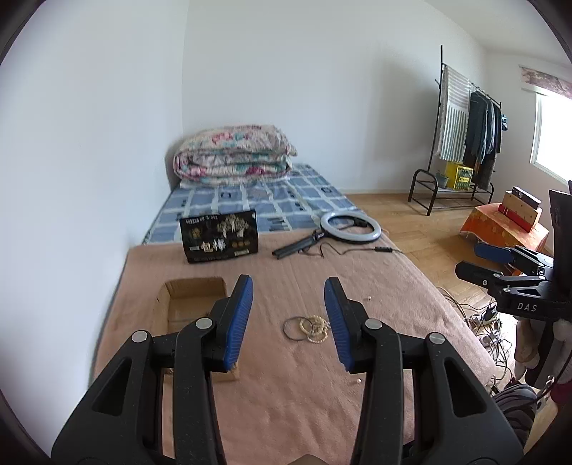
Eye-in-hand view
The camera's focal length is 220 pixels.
(1) What's the end-to-end length of the black snack bag? Roughly is fine. Don't use digits.
Solution: twenty-three centimetres
(2) Give me the range from the camera to the black snack bag. Roughly is fine. Don't use digits.
Solution: sixty-three centimetres
(3) I'd like the distance from the camera to the cardboard box @ (x=185, y=300). Roughly is fine. Don't use digits.
Solution: fifty centimetres
